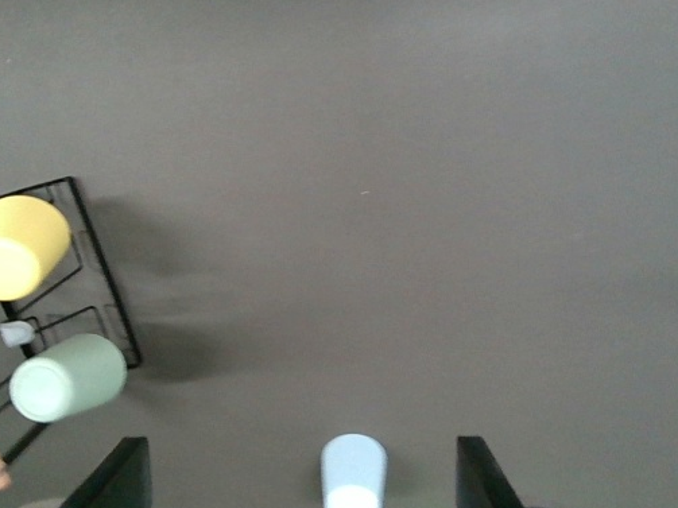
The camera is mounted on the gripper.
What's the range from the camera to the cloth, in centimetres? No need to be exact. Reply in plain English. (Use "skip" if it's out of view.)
skip
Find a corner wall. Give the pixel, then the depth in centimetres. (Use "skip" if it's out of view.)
skip
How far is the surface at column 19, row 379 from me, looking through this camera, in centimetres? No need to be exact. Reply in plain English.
The surface at column 19, row 379 sits 44 cm from the camera.
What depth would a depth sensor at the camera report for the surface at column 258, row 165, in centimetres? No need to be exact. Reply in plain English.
The estimated depth of the surface at column 258, row 165 from the camera is 54 cm.
